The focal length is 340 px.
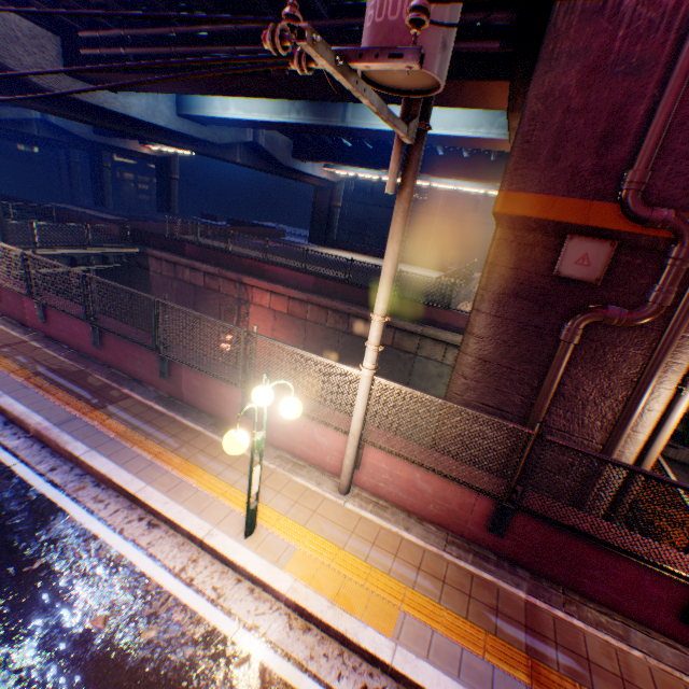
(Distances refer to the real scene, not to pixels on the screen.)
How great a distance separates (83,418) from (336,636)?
5.85 m

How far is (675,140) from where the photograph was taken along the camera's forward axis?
425 centimetres

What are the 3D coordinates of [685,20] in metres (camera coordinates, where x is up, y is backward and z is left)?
(3.73, -3.97, -3.93)

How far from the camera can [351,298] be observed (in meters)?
17.0

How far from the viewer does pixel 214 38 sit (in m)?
11.1

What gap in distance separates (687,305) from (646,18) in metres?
3.47

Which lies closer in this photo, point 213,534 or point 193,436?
point 213,534

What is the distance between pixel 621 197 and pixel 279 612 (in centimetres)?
676

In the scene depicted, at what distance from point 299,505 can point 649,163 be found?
6657 millimetres

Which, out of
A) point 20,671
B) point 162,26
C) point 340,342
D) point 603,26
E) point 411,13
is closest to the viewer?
point 411,13

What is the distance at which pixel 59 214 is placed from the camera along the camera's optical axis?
25.5 meters

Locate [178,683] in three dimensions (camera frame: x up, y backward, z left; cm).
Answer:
(-341, -347, 167)

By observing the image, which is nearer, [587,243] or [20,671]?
[20,671]

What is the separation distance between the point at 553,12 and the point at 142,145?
51.5m

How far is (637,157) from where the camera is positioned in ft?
14.0

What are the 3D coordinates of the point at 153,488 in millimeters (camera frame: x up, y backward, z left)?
(-2226, -5336, 2960)

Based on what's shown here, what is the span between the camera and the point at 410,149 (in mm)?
3982

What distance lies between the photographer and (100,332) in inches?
323

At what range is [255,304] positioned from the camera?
19.5 m

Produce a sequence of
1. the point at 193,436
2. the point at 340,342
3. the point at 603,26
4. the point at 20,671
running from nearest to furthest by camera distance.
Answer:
the point at 20,671 < the point at 603,26 < the point at 193,436 < the point at 340,342

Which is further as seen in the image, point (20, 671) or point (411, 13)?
point (20, 671)

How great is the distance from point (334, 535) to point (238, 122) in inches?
799

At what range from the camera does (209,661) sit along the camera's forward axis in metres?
3.66
